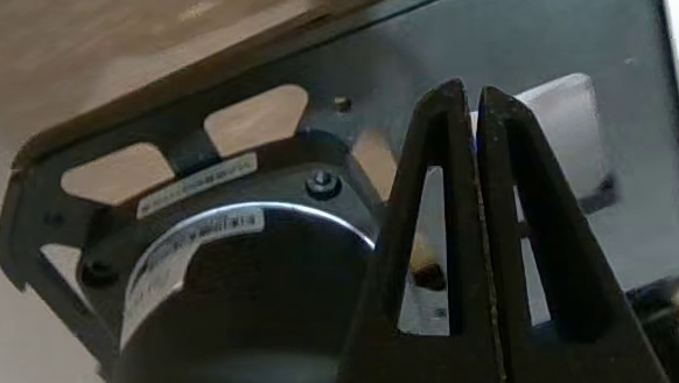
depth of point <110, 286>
about 10.4 inches
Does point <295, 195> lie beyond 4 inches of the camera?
yes
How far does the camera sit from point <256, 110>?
about 10.1 inches
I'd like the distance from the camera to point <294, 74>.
about 9.4 inches
